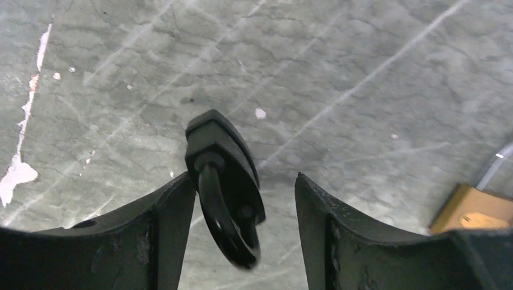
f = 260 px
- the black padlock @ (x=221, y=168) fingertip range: 3.6 cm.
